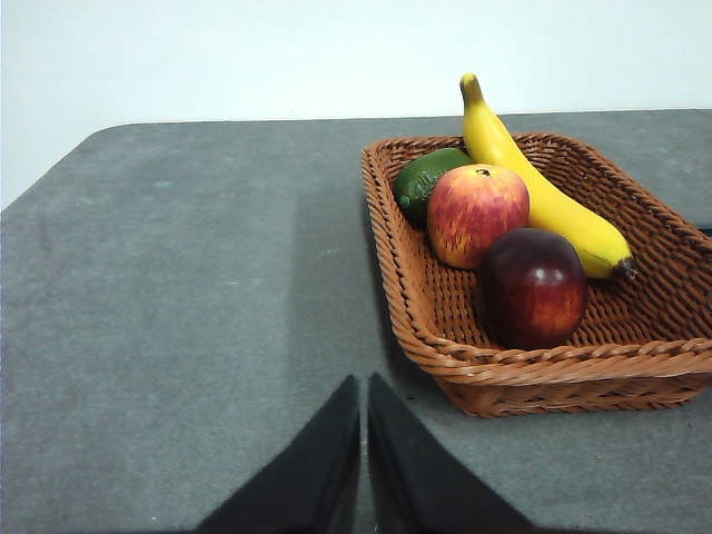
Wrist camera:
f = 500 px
(1) Along the viewing direction, how far away is the red-orange apple near (477, 215), in centimeters?
Solution: 32.7
(2) Along the viewing direction, how far away is the plum near (533, 285), in centimeters?
Solution: 26.9
(3) Along the viewing direction, how far away is the banana near (536, 193), in centimeters?
Solution: 37.3
(4) Along the viewing direction, how far away is the surface at (88, 147), in centimeters?
Solution: 62.0
(5) Along the viewing direction, how far away is the surface at (253, 79), in centimeters?
Solution: 67.1
